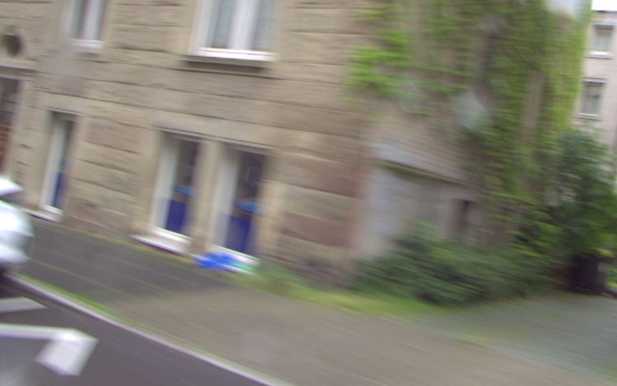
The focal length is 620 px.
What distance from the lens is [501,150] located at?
1219cm

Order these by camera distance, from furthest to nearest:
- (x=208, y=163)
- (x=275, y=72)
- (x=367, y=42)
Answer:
1. (x=208, y=163)
2. (x=275, y=72)
3. (x=367, y=42)

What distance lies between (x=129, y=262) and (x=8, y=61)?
5.82 m

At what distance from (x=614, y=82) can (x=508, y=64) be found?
18.8 meters

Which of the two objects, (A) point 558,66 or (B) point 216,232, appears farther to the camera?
(A) point 558,66

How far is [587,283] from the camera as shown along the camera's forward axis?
1725 centimetres

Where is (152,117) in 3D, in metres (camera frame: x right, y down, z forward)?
(-2.34, -1.11, 9.60)

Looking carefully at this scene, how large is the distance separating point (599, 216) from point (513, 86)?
273 inches

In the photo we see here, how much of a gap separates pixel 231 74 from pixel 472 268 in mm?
4690

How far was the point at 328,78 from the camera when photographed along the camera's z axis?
7728 mm

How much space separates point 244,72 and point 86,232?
3.79 metres

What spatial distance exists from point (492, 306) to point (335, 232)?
14.5 ft

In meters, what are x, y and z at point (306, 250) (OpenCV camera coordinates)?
(-0.01, 0.69, 7.69)

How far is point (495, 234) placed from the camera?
12.4 m

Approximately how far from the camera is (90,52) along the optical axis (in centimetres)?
1046

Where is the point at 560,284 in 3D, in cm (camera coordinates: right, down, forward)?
(690, 241, 1646)

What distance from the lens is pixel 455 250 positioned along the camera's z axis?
9.44 meters

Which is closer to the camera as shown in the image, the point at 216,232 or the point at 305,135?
the point at 305,135

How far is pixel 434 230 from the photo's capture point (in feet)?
31.7

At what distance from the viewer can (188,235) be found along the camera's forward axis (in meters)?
8.92

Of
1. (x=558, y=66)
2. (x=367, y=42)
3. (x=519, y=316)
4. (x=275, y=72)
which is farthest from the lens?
(x=558, y=66)

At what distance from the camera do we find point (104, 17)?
1029cm

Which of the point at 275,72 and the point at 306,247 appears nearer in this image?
the point at 306,247
